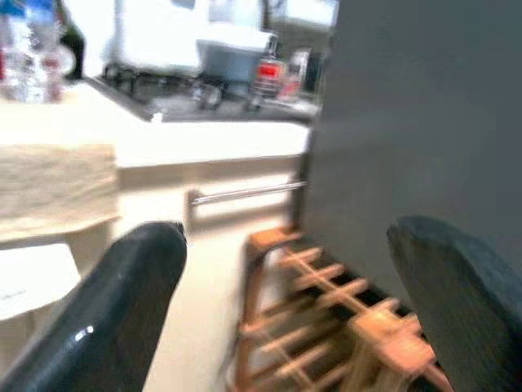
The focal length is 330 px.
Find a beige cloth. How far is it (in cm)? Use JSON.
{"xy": [59, 189], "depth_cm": 29.8}
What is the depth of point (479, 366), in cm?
6.5
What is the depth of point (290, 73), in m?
0.81
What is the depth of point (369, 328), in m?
0.36
